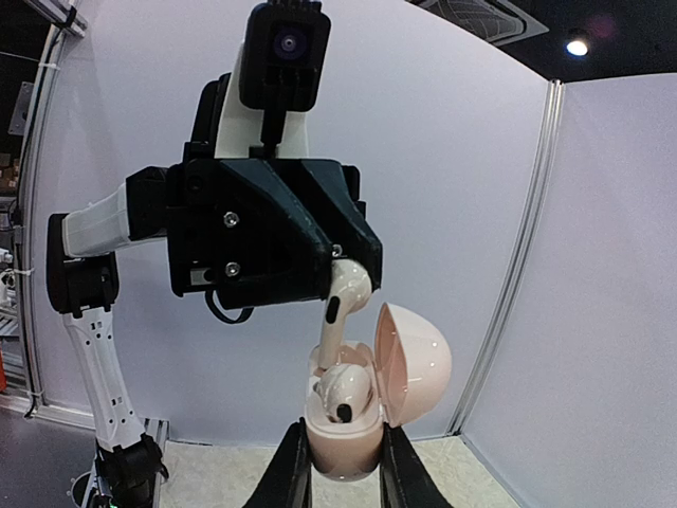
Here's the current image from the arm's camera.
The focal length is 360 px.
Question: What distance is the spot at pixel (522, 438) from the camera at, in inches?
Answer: 26.6 inches

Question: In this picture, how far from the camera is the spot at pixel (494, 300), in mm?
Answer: 814 millimetres

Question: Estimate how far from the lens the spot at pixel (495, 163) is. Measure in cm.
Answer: 72.1 centimetres

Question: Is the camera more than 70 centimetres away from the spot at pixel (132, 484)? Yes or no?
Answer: no

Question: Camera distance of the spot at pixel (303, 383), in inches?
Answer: 27.7 inches

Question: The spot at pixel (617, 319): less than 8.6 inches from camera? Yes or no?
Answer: no

